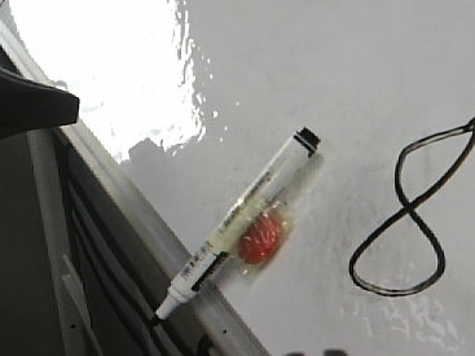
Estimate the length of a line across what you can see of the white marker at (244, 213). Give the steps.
Real size ~ 13.3 cm
Endpoints: (157, 319), (312, 132)
Size in pixels = sqrt((312 - 157)**2 + (319 - 132)**2) = 243 px
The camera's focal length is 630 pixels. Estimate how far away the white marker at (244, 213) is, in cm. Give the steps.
Distance from the camera = focal length * real size / size in pixels = 630 * 13.3 / 243 = 34.5 cm
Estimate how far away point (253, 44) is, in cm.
44.2
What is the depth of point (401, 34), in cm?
35.4
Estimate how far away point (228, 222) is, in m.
0.344
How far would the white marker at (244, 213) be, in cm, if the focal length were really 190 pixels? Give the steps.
Distance from the camera = focal length * real size / size in pixels = 190 * 13.3 / 243 = 10.4 cm
